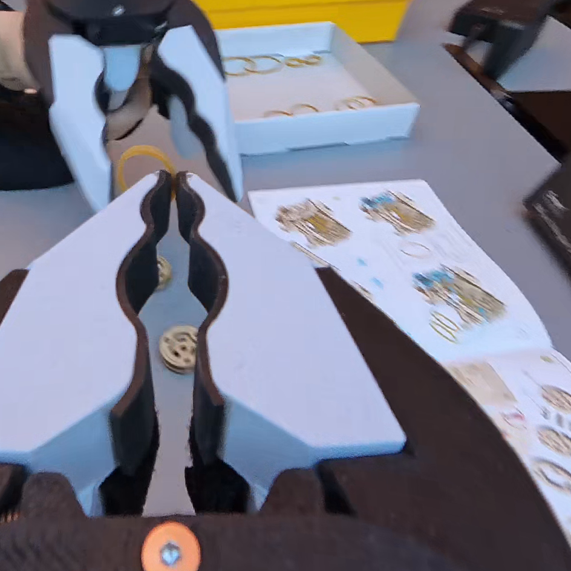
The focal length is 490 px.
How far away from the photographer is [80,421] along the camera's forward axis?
6.6 cm

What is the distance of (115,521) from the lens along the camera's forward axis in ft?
0.18

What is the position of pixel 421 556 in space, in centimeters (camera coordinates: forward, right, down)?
(5.9, 1.2, 2.7)

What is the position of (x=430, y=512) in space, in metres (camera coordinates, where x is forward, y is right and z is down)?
(0.067, 0.015, 0.026)

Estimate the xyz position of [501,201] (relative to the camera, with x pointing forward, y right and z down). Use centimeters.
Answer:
(40.7, 15.4, -6.8)

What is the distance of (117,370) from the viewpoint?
0.241 ft

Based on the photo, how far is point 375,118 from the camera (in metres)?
0.42

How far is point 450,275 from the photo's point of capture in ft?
1.12

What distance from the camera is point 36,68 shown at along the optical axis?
0.20 metres

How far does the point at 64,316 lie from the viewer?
0.08 metres

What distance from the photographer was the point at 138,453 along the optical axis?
0.257ft

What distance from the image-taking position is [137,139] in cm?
39.8
